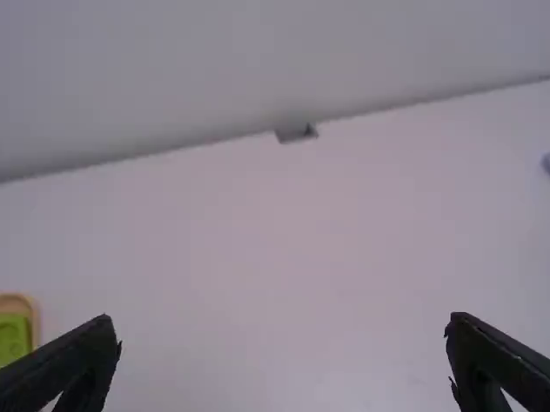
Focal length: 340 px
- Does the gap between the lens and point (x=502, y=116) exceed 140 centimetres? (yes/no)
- no
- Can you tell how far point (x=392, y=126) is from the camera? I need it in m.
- 0.552 metres
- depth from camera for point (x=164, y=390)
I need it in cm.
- 30.8 centimetres
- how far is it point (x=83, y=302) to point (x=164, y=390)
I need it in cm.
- 12.7 centimetres
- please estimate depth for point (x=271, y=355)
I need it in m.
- 0.332 metres
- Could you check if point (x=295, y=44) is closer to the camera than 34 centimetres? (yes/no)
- no
